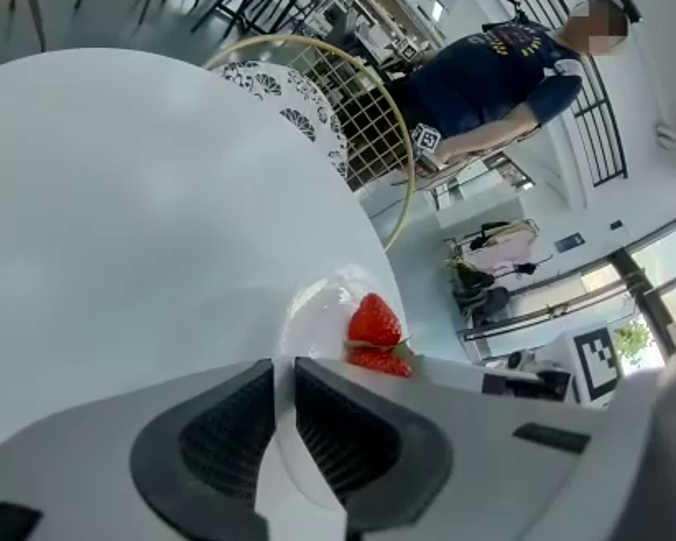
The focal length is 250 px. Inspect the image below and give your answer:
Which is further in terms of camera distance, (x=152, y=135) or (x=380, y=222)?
(x=380, y=222)

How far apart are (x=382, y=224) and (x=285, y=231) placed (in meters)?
2.27

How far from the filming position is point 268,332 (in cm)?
17.1

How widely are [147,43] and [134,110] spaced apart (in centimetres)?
167.2

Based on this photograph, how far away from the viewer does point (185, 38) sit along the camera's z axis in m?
1.05

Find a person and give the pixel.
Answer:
(500,86)

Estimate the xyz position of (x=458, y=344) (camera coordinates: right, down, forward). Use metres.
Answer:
(1.541, 0.949, 3.150)

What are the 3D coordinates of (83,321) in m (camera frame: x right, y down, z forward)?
(-0.113, 0.028, 0.078)

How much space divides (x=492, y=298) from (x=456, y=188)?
101.02 inches

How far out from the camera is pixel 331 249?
0.26 meters

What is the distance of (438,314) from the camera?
2.91 metres

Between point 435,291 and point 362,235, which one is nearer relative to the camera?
point 362,235

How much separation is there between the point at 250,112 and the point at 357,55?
167.2 cm

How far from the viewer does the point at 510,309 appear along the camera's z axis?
11.367 feet

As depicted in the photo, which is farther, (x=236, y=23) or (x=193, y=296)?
(x=236, y=23)

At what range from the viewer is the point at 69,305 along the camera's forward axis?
0.242 feet

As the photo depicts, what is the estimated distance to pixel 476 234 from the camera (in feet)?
13.83

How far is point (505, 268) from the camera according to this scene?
11.582 feet
